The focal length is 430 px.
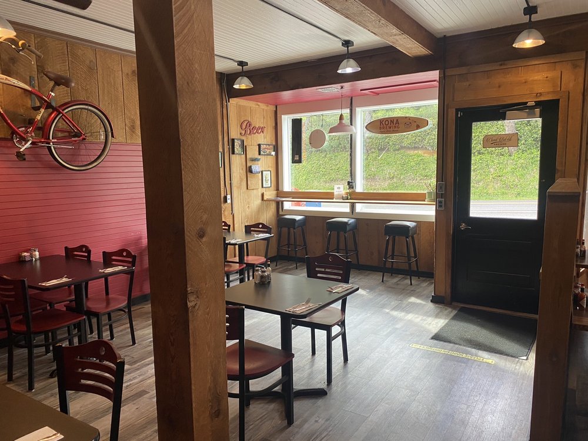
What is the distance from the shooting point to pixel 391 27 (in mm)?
3662

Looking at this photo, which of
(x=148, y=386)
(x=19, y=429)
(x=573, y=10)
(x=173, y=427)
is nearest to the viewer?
(x=19, y=429)

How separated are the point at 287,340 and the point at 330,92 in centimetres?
431

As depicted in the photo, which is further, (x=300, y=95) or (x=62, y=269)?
(x=300, y=95)

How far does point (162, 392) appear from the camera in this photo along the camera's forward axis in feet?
5.75

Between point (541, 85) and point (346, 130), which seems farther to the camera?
point (346, 130)

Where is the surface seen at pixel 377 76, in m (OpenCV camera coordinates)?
(0.99, -1.71, 5.15)

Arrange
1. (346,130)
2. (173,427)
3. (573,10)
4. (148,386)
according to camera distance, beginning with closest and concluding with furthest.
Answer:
(173,427) → (148,386) → (573,10) → (346,130)

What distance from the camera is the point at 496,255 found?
15.1ft

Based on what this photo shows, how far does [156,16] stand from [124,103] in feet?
12.1

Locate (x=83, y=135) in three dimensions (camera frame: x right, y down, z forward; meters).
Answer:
(-2.09, -0.84, 4.31)

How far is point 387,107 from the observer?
6.61m

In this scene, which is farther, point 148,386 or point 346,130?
point 346,130

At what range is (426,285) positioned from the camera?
19.0 ft

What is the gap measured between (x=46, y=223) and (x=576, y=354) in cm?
493

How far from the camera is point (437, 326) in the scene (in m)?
4.26

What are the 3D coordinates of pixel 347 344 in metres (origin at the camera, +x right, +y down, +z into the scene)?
(0.47, 1.10, 3.83)

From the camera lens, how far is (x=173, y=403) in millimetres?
1723

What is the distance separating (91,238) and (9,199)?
3.04 ft

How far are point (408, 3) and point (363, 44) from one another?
4.27ft

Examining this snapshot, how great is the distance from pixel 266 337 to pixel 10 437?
2.79 m

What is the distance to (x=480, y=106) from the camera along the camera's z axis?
451cm

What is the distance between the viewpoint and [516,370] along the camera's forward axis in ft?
10.9
